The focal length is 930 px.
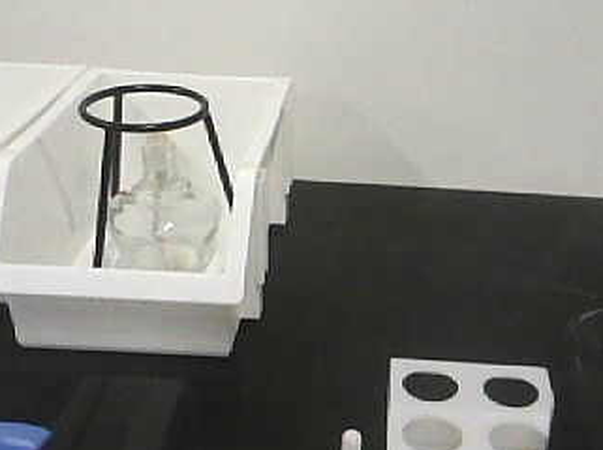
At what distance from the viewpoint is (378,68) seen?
751mm

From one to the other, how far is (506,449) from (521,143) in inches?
17.74

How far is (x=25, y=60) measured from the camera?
789 mm

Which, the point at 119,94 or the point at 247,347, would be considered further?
the point at 119,94

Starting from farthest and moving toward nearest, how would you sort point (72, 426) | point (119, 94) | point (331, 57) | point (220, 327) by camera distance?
point (331, 57)
point (119, 94)
point (220, 327)
point (72, 426)

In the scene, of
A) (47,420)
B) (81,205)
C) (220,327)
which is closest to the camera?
(47,420)

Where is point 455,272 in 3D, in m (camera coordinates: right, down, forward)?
(0.110, 0.035, 0.661)

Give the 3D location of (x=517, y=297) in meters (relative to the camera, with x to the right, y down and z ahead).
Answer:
(0.149, 0.050, 0.632)

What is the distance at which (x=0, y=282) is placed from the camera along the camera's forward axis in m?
0.534

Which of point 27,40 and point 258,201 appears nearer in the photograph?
point 258,201

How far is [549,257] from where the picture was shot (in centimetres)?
68.0

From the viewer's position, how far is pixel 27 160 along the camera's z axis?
0.579 metres

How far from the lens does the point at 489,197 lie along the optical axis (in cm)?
77.4

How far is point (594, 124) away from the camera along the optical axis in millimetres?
748

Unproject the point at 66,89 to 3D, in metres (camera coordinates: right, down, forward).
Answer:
(-0.169, -0.099, 0.684)

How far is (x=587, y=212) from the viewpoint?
0.749 meters

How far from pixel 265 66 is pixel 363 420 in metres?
0.348

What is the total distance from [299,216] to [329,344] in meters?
0.179

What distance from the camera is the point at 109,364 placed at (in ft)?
1.852

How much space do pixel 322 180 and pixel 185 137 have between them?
8.42 inches

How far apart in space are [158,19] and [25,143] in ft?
0.719

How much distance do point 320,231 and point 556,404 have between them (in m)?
0.612
